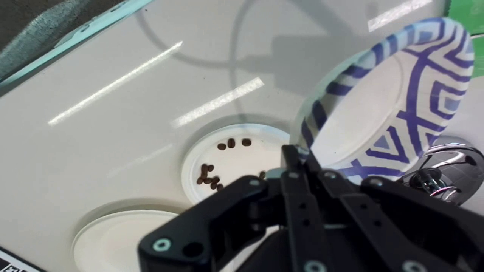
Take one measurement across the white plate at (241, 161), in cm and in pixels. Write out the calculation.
True size ≈ 12.6 cm
Edge pixels: (181, 177), (284, 132)
Size in the image = sqrt((284 - 181)^2 + (177 - 132)^2) = 112 px
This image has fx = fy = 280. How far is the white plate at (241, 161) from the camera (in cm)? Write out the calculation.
Depth = focal length * true size / size in the image = 280 * 12.6 / 112 = 31.5 cm
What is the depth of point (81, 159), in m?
0.308
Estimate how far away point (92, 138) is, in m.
0.293
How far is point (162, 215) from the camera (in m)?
0.342
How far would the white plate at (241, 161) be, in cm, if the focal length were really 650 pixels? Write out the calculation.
Depth = focal length * true size / size in the image = 650 * 12.6 / 112 = 73.1 cm
